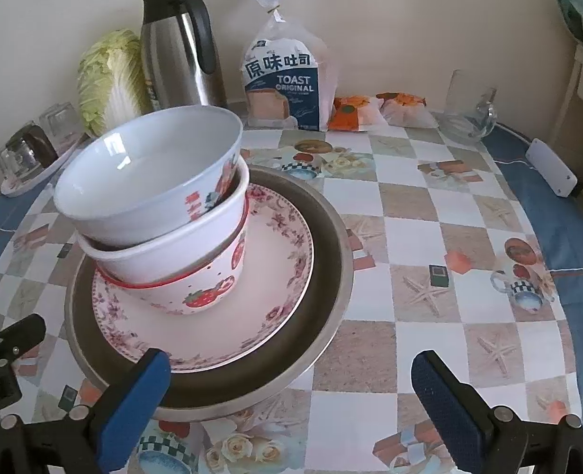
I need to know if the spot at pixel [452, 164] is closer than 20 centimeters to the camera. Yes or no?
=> no
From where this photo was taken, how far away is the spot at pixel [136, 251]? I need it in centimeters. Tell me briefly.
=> The spot at pixel [136, 251] lies at roughly 12.1 centimeters from the camera.
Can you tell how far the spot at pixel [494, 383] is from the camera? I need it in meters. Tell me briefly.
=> The camera is separated from the spot at pixel [494, 383] by 0.180 meters.
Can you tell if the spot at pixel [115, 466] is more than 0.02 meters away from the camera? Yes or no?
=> yes
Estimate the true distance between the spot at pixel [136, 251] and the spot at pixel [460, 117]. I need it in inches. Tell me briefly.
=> The spot at pixel [136, 251] and the spot at pixel [460, 117] are 20.2 inches apart.
